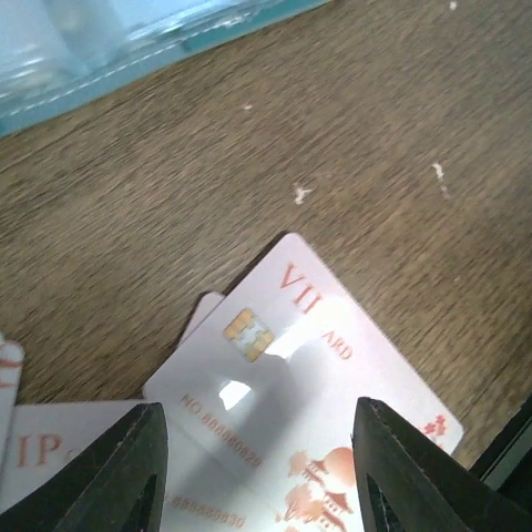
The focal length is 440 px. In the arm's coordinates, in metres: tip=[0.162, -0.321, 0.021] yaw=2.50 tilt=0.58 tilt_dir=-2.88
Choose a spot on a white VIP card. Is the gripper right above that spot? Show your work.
White VIP card: pixel (265, 382)
Going straight down, the gripper lands at: (239, 409)
Error right in the image ≈ 0.007 m
Error up in the image ≈ 0.006 m
Image right, in the arm's axes = (cos(yaw), sin(yaw)) = (cos(2.50), sin(2.50)) = (-0.801, 0.598)
Image up, in the arm's axes = (-sin(yaw), cos(yaw)) = (-0.598, -0.801)
Move = error right × image right + error up × image up = 0.007 × (-0.801, 0.598) + 0.006 × (-0.598, -0.801) = (-0.009, -0.001) m
Target = tip + move = (0.162, -0.321) + (-0.009, -0.001) = (0.153, -0.322) m
Length of the move = √((-0.009)² + (-0.001)²) = 0.009 m
Lined up (within 0.02 m)? 0.009 < 0.02, so yes
